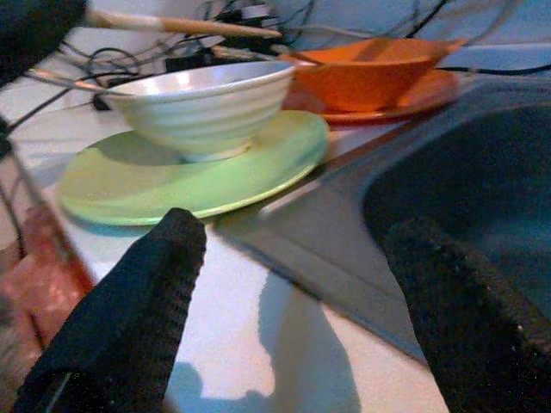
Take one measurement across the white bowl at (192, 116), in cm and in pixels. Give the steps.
True size ≈ 11.3 cm
Edges: (131, 126), (281, 102)
Size in the image = √((281 − 131)² + (126 − 102)²) = 152 px
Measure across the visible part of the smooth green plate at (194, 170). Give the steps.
True size ≈ 19.5 cm
Edges: (58, 189), (324, 153)
Size in the image = √((324 − 58)² + (189 − 153)²) = 268 px
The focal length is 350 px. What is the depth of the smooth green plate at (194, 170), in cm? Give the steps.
Distance from the camera = focal length × true size / size in the image = 350 × 19.5 / 268 = 25.5 cm
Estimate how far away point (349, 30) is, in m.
0.575
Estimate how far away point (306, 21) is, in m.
0.642
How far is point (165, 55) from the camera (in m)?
0.742
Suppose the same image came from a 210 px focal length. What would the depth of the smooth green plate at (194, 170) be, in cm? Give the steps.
Distance from the camera = focal length × true size / size in the image = 210 × 19.5 / 268 = 15.3 cm
